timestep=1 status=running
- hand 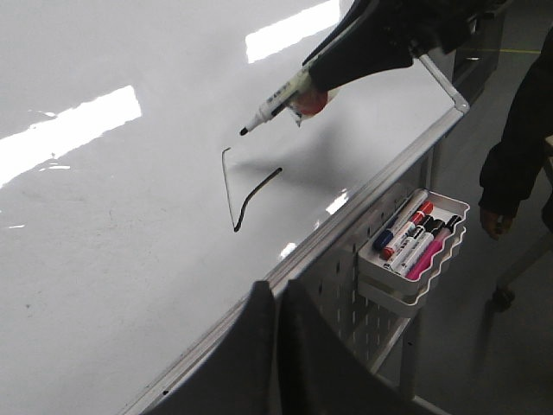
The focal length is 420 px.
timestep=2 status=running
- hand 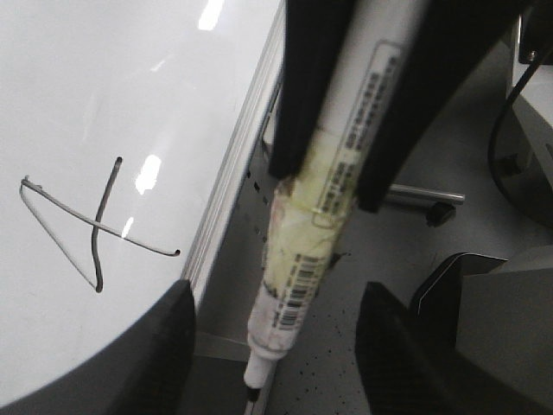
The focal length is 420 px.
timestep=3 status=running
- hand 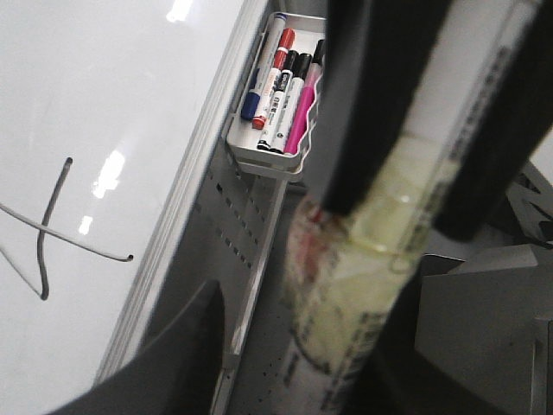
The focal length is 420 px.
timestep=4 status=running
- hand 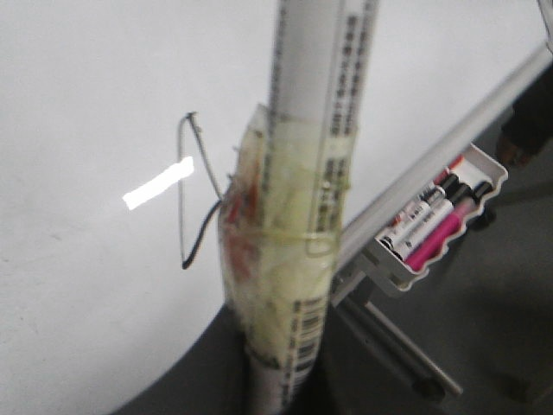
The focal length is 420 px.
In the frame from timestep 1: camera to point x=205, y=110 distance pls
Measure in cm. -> That's 36.5 centimeters.
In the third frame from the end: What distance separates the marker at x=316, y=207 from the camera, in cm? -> That's 9.0 centimeters.
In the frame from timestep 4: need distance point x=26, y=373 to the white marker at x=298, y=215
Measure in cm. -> Approximately 16.7 centimeters.
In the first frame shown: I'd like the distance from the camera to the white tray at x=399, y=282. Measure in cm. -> Looks like 54.0 centimeters.
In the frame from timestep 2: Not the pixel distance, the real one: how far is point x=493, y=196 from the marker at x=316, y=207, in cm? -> About 113.8 centimeters.
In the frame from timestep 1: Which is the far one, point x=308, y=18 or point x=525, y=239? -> The farther one is point x=525, y=239.
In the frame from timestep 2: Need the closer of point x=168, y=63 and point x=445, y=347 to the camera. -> Point x=445, y=347, it seems.
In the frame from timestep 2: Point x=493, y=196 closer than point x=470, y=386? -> no
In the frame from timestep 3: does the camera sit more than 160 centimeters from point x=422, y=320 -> no
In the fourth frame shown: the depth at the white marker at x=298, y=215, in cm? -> About 5.9 centimeters from the camera.
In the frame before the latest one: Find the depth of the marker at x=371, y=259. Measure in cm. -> 6.5 centimeters or so.
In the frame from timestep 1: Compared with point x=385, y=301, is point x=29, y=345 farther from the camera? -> no
